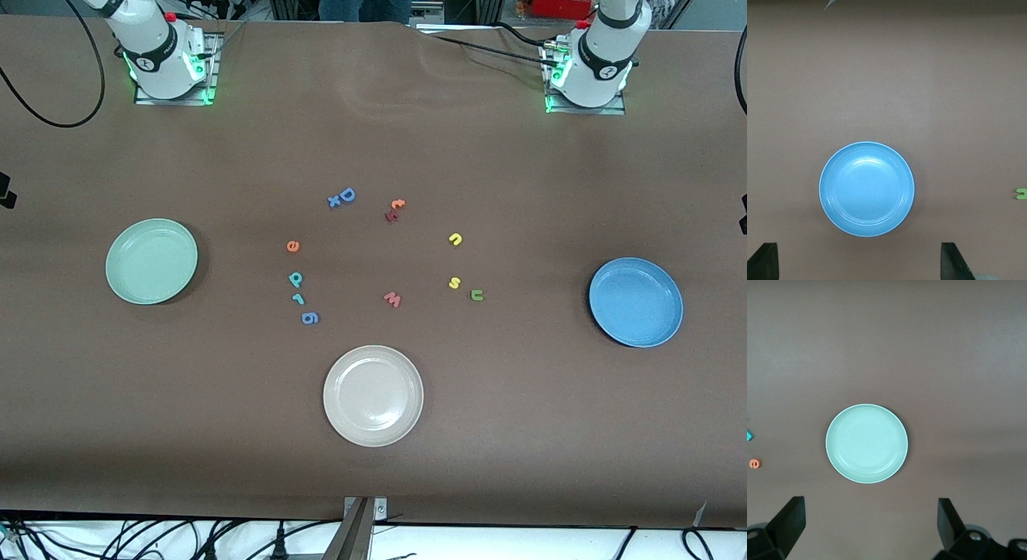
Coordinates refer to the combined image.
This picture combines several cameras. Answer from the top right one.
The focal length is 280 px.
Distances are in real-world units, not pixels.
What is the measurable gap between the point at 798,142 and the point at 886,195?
0.727ft

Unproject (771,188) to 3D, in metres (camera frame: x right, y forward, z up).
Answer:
(-0.250, 0.585, -0.106)

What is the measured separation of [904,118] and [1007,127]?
22.3 centimetres

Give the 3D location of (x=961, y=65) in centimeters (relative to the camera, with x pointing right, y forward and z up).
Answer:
(16.2, 60.4, 16.2)

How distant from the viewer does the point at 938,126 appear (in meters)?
0.599

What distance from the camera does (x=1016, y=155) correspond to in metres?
0.600

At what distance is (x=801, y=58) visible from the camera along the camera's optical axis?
0.596 m

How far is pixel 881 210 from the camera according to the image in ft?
1.906

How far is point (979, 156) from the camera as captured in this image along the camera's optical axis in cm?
59.9

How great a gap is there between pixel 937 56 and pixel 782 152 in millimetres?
397

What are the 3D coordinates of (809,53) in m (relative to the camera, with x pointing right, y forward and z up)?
(-0.170, 0.597, 0.188)

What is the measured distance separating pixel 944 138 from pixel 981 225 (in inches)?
8.00

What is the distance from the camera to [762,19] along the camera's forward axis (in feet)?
1.956

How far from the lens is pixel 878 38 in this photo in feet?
1.973

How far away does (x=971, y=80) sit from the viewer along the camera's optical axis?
60.3 centimetres

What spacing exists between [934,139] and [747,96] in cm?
41.9

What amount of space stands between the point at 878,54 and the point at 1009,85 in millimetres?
293
